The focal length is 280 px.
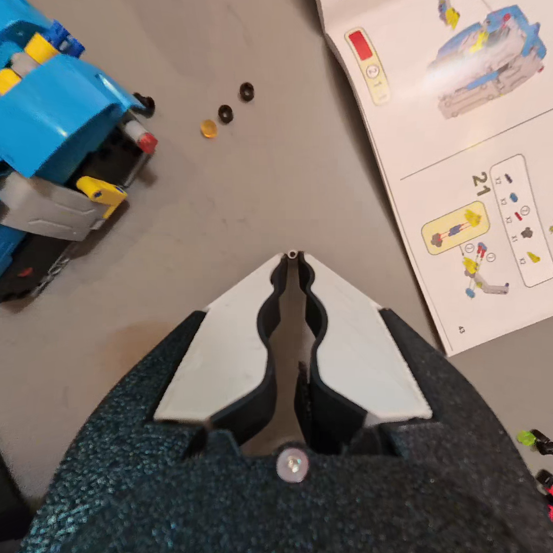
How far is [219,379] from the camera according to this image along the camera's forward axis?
0.238 feet

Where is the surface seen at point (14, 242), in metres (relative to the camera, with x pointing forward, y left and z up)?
(0.129, 0.110, 0.014)

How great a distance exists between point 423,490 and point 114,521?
51 mm

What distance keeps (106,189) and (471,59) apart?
181 millimetres

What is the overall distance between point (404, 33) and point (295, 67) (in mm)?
53

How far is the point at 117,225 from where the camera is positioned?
0.541 ft

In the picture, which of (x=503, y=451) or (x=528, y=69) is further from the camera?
(x=528, y=69)

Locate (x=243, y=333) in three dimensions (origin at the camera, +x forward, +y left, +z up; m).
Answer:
(0.086, 0.009, -0.018)

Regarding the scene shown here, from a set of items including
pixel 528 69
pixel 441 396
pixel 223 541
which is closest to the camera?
pixel 223 541

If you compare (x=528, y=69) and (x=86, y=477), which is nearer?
(x=86, y=477)

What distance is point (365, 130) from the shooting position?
5.90 inches

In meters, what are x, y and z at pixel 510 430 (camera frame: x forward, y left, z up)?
(0.158, -0.142, -0.094)

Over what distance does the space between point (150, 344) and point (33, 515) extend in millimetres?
137

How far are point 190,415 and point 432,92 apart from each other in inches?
6.60

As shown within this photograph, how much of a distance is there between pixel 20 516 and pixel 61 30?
255mm

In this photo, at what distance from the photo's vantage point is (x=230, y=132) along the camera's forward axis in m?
0.156

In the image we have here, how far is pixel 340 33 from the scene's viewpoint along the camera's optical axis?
0.459ft

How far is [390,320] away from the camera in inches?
3.44

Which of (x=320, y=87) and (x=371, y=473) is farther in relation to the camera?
(x=320, y=87)

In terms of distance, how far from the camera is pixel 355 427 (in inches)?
2.53

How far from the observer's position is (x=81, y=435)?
0.063 metres

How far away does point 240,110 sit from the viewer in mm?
154

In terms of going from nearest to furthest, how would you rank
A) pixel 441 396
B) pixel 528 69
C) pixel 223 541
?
pixel 223 541, pixel 441 396, pixel 528 69
